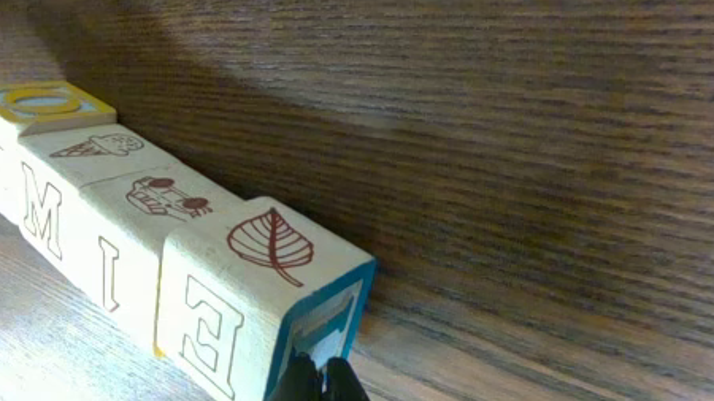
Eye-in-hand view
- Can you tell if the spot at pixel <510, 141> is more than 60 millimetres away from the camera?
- Yep
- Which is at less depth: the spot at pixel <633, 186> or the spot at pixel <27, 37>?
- The spot at pixel <633, 186>
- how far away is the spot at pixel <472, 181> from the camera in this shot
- 96 millimetres
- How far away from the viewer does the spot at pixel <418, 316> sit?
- 110 millimetres
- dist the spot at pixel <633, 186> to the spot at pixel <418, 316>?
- 48 millimetres
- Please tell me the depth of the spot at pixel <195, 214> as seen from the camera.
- 111 millimetres
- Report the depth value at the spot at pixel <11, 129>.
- 122 millimetres
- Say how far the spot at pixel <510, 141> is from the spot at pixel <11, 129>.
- 118 millimetres
